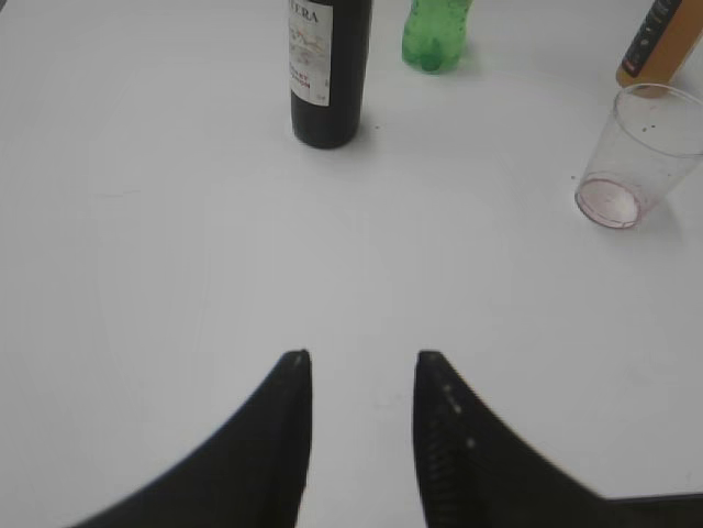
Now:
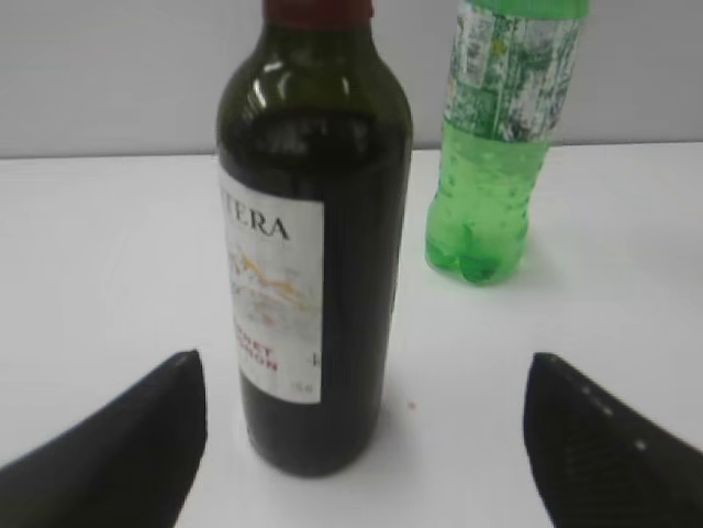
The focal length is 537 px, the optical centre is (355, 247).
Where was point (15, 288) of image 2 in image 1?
[242, 84]
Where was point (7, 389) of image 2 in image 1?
[250, 130]
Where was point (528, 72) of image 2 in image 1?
out of view
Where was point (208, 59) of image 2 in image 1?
out of view
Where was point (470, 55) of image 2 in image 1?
out of view
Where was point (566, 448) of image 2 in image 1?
on the gripper
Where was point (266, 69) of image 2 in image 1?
out of view
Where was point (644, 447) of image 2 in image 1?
on the gripper
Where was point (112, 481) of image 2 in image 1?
on the gripper
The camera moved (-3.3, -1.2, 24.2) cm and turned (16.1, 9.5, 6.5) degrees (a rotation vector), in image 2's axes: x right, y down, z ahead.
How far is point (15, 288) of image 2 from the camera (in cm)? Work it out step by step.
Same point in image 1: (242, 84)
Lens distortion: small
Corrected for the turn = (242, 84) rotated by (-16.1, -9.5, -6.5) degrees = (142, 254)
Disparity in x = 142 - 15 = 127 px
Pixels from centre = 142 - 355 = -213 px
Depth = (focal length * move right - pixels from centre * move ahead) / disparity = (537 * (-3.3) - (-213) * 24.2) / 127 = (-1772.1 - (-5154.6)) / 127 = 3382.5 / 127 = 26.6 cm
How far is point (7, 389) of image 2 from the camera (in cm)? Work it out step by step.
Same point in image 1: (250, 130)
Lens distortion: small
Corrected for the turn = (250, 130) rotated by (-16.1, -9.5, -6.5) degrees = (152, 299)
Disparity in x = 152 - 7 = 145 px
Pixels from centre = 152 - 355 = -203 px
Depth = (focal length * move right - pixels from centre * move ahead) / disparity = (537 * (-3.3) - (-203) * 24.2) / 145 = (-1772.1 - (-4912.6)) / 145 = 3140.5 / 145 = 21.7 cm
